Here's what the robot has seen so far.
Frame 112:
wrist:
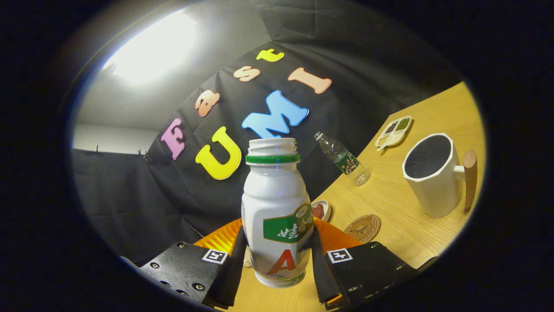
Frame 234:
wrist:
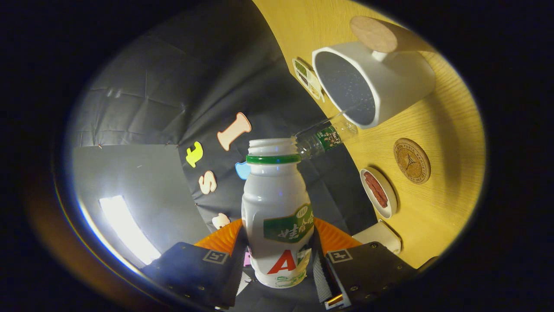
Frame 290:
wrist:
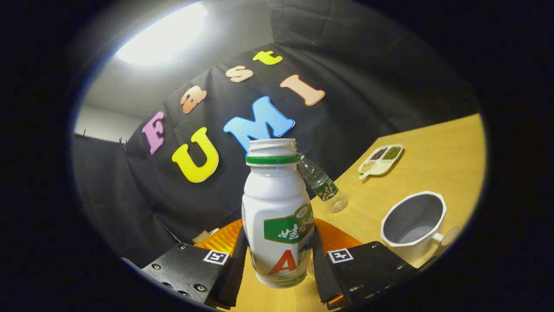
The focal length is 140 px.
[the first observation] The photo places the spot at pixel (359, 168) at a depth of 351mm.
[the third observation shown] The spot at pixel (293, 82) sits 802mm from the camera.
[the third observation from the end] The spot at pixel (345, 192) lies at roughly 415mm from the camera.
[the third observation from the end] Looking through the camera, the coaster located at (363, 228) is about 194mm away.
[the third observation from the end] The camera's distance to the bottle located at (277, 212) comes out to 82mm.
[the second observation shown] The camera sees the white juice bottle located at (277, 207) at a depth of 84mm.
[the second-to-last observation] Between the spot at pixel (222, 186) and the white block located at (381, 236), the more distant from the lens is the spot at pixel (222, 186).
